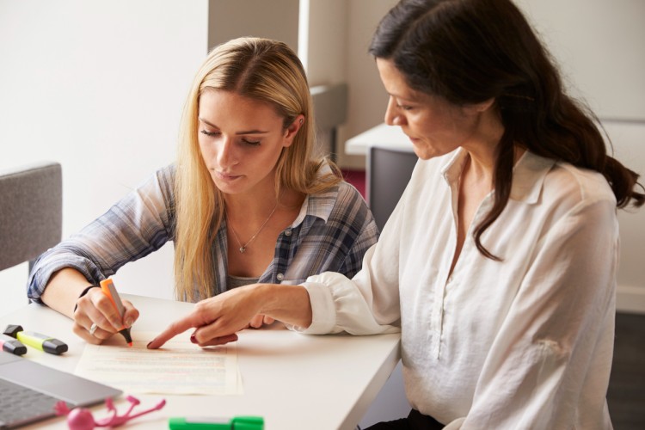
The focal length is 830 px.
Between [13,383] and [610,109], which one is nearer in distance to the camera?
[13,383]

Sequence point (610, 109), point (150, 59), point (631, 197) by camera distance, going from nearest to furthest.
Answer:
point (631, 197)
point (150, 59)
point (610, 109)

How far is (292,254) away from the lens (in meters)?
1.74

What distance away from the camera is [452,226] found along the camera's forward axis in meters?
1.34

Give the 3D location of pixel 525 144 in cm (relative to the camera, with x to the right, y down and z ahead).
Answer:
(30, -11, 124)

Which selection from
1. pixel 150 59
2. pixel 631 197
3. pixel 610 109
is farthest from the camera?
pixel 610 109

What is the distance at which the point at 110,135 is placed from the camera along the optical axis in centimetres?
228

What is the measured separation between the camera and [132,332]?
1373 mm

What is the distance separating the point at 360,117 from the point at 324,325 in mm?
3262

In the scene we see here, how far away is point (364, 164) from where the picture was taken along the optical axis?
466 cm

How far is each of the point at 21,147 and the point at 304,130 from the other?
1.03 meters

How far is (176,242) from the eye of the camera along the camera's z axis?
175cm

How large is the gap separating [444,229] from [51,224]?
1.16m

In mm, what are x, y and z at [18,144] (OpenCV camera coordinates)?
(-873, -201, 2387)

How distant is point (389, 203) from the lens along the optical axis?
272cm

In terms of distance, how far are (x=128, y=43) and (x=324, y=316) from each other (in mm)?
1158

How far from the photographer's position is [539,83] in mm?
1184

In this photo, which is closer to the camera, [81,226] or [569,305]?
[569,305]

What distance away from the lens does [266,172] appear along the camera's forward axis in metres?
1.65

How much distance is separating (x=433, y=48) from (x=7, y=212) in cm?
122

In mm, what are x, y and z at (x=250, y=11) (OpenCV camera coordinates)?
(-206, -584, 2385)

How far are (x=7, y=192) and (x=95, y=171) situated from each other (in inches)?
15.8

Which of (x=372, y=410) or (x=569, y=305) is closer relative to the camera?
(x=569, y=305)
